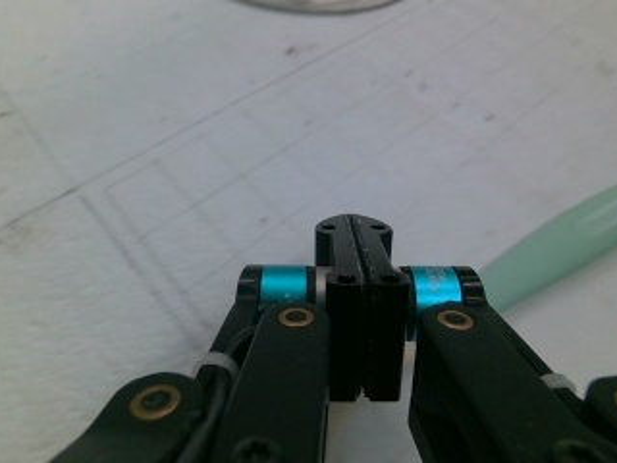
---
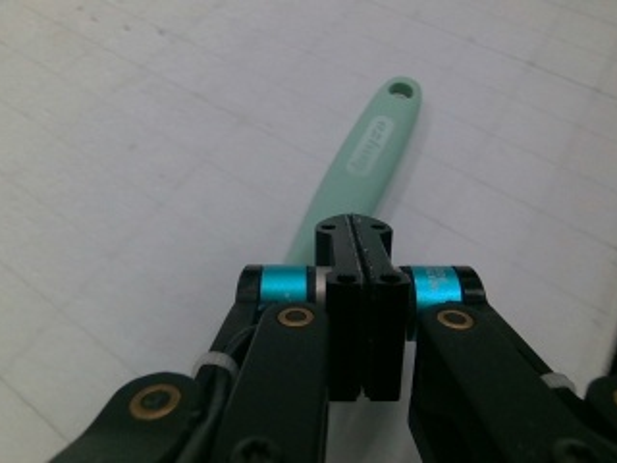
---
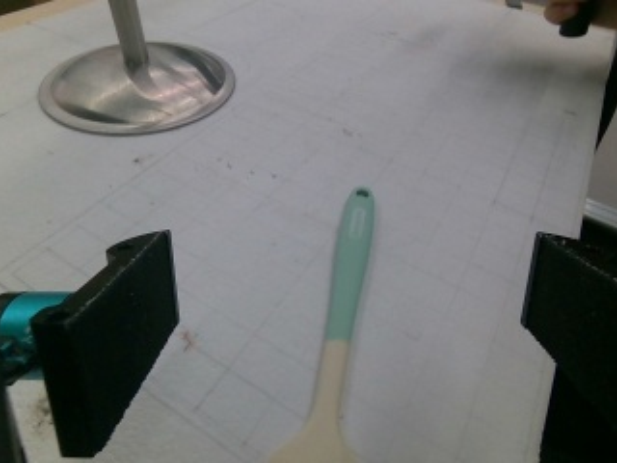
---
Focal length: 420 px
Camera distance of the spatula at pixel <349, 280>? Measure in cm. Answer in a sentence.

It's roughly 21.3 cm from the lens.

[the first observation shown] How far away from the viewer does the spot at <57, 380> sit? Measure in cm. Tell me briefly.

Close to 10.7 cm.

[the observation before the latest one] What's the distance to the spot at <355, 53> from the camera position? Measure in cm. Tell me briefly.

Maybe 15.6 cm.

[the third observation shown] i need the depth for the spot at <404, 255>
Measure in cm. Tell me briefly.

Looks like 22.9 cm.

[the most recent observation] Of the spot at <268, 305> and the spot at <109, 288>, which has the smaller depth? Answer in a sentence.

The spot at <109, 288> sits closer.

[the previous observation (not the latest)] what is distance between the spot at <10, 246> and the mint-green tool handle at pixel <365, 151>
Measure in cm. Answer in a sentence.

They're about 10.7 cm apart.

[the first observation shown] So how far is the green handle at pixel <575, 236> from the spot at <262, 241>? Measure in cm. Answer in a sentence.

The distance is about 10.7 cm.

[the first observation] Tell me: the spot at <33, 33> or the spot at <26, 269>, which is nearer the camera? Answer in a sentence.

It's the spot at <26, 269>.

